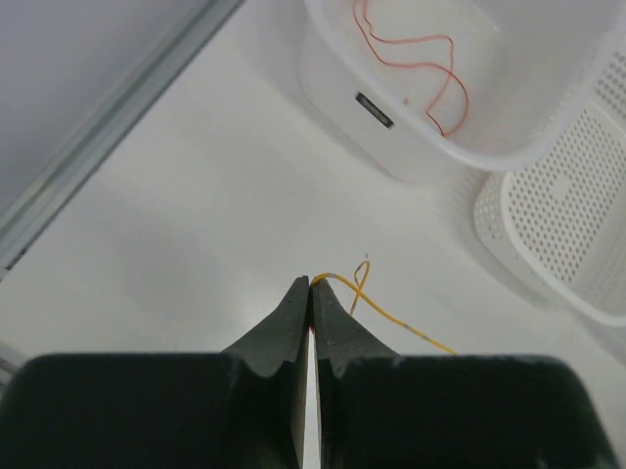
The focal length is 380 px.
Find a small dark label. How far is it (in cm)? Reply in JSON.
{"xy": [362, 98], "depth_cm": 36.6}
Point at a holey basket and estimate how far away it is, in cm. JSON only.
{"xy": [551, 217], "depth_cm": 51.6}
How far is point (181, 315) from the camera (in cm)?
40.1
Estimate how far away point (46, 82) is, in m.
0.36
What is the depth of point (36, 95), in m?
0.36
